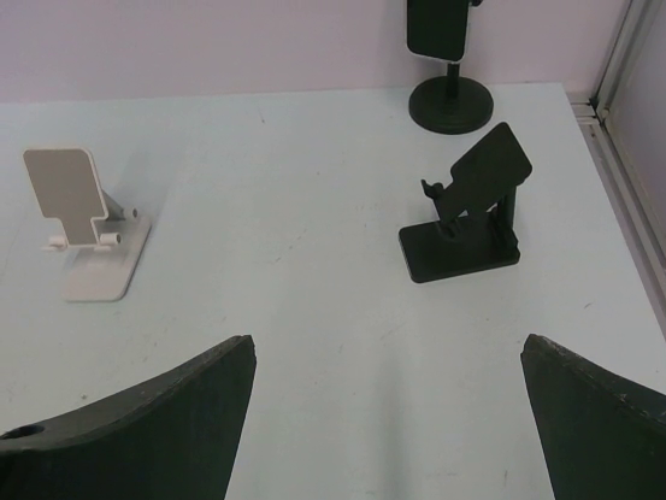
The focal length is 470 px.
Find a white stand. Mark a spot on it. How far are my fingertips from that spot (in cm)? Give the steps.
Where the fingertips would meet: pixel (387, 345), depth ≈ 14.9 cm
White stand: pixel (98, 265), depth ≈ 48.5 cm
Ahead = object depth - fingertip depth = 48.5 - 14.9 = 33.6 cm
Right of the fingertips ≈ -30.3 cm
Down from the fingertips ≈ -4.4 cm
Straight-line distance = sqrt(ahead^2 + right^2 + down^2) = sqrt(33.6^2 + (-30.3)^2 + (-4.4)^2) = 45.5 cm
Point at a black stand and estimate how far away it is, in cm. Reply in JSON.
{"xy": [448, 105], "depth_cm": 61.2}
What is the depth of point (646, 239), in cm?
51.9
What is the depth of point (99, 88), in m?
0.650
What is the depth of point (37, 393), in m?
0.414
